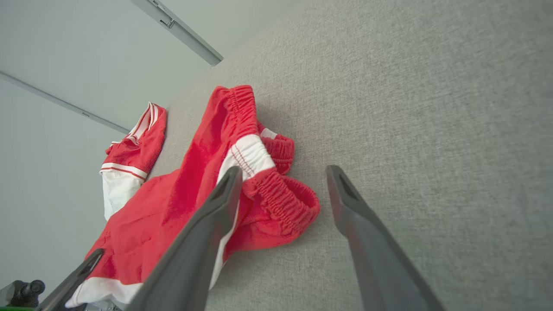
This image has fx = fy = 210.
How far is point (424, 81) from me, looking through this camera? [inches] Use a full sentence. Point (424, 81) has a depth from the camera of 5.0in.
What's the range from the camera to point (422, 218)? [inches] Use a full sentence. The distance from the camera to point (422, 218) is 4.1in.
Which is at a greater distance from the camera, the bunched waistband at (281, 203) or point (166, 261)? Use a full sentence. Measured from the camera, the farther of the bunched waistband at (281, 203) and point (166, 261) is the bunched waistband at (281, 203).
